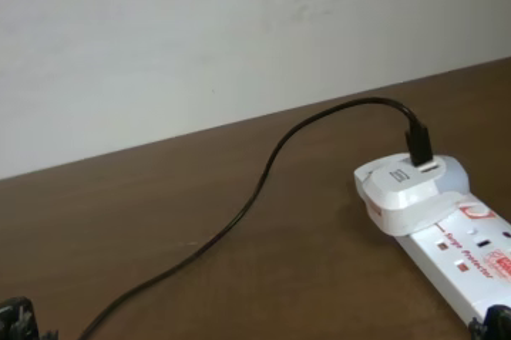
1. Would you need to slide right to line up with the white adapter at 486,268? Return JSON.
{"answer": true}
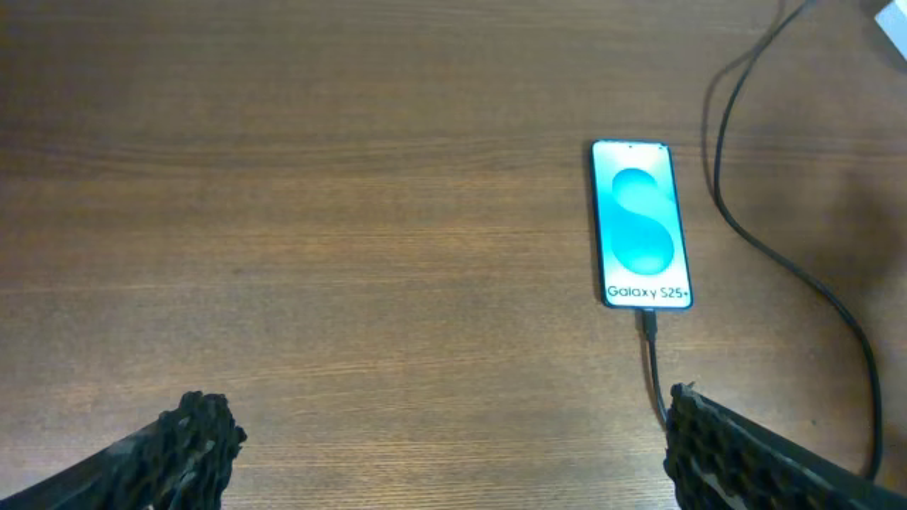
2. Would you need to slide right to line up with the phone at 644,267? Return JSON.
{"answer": true}
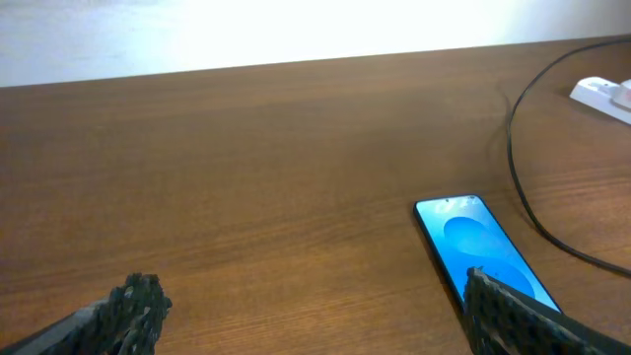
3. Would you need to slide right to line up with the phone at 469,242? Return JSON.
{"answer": true}
